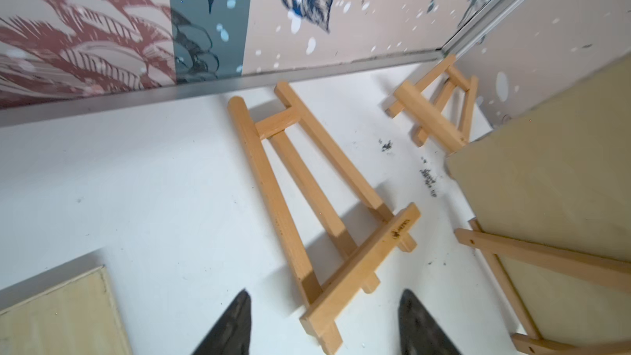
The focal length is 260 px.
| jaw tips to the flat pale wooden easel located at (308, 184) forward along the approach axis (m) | 0.21 |
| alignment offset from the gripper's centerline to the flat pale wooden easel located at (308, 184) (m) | left 0.02, down 0.09 |
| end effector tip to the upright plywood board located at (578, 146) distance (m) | 0.25 |
